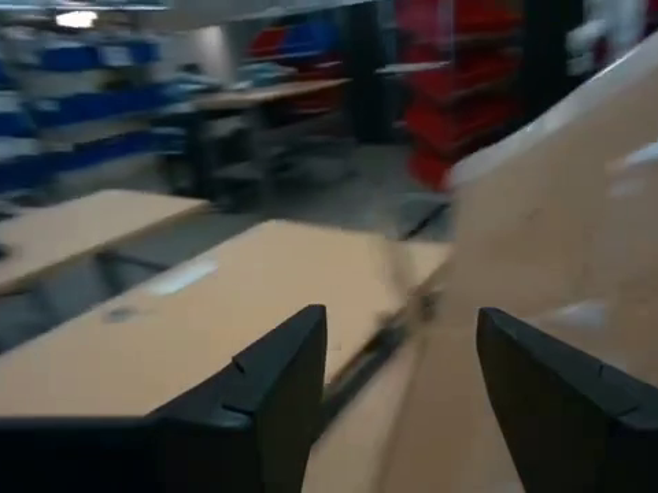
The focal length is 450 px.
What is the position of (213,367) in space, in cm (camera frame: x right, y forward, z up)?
(-22.0, 87.0, -23.3)

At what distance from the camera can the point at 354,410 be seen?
725 mm

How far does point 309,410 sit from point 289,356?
0.015 m

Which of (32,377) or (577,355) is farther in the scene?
(32,377)

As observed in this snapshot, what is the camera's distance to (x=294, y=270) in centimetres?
122.6

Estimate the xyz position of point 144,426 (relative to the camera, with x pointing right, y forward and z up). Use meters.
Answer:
(-0.015, 0.036, -0.014)

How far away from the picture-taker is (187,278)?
124.9cm

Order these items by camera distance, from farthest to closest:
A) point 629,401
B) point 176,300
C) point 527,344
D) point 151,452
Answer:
point 176,300
point 527,344
point 629,401
point 151,452

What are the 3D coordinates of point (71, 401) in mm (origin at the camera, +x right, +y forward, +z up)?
(-457, 826, -279)

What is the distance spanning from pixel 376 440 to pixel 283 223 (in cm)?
101.1

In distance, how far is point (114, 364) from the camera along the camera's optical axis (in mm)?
917

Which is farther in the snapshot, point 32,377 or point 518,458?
point 32,377

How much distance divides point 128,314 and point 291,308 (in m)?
0.396

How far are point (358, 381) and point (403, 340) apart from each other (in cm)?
14.6

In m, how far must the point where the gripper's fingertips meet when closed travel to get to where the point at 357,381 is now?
0.715

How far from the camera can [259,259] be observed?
1318mm

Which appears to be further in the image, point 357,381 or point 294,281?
point 294,281

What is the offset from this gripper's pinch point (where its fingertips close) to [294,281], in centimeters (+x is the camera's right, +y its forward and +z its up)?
(-10.7, 105.7, -7.1)

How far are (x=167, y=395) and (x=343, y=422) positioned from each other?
1.080 feet

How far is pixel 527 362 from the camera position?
80 millimetres

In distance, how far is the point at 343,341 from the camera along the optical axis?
0.898 meters

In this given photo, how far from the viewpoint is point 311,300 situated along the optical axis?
1065 mm

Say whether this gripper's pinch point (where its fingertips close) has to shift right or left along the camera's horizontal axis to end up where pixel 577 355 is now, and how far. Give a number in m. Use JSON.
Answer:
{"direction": "right", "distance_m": 0.025}

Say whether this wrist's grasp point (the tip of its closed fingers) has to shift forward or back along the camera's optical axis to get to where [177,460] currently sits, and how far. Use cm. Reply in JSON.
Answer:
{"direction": "back", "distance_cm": 6.9}

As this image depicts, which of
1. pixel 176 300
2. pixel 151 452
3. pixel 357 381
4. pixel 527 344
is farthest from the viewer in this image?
pixel 176 300

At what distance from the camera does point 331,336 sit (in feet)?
3.029
